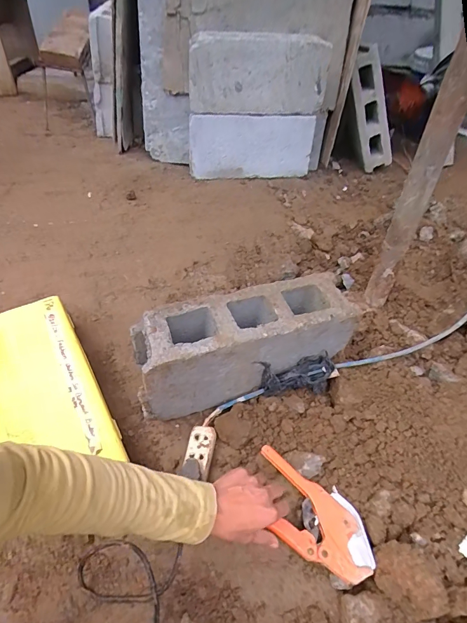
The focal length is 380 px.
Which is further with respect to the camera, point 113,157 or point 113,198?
point 113,157

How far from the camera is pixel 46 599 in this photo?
0.53 metres

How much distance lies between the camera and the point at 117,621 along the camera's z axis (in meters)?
0.52

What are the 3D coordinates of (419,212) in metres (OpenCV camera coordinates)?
(0.332, -0.177, 0.680)

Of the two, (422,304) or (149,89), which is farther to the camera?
(149,89)

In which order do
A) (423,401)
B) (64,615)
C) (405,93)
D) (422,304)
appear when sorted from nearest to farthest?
(64,615), (423,401), (422,304), (405,93)

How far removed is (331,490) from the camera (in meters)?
0.61

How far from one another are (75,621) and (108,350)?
44.1cm

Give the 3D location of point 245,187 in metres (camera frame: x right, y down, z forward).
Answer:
(0.041, -0.417, 1.285)

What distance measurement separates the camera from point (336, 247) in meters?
1.08

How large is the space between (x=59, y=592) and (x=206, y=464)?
0.864ft

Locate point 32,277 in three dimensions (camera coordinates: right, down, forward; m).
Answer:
(-0.470, -0.079, 0.891)

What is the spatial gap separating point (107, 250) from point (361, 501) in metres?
0.80

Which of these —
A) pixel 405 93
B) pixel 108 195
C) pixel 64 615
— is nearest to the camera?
pixel 64 615

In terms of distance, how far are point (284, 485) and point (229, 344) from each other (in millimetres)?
247

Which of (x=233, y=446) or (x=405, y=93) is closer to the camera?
(x=233, y=446)

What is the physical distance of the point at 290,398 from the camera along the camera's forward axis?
0.72m

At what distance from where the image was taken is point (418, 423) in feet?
2.07

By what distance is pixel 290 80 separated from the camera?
1.13 meters

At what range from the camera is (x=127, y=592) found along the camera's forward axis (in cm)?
53.8

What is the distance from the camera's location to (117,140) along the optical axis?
1414mm

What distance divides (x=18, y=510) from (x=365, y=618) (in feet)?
1.51

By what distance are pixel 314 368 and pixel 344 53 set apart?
3.549 feet
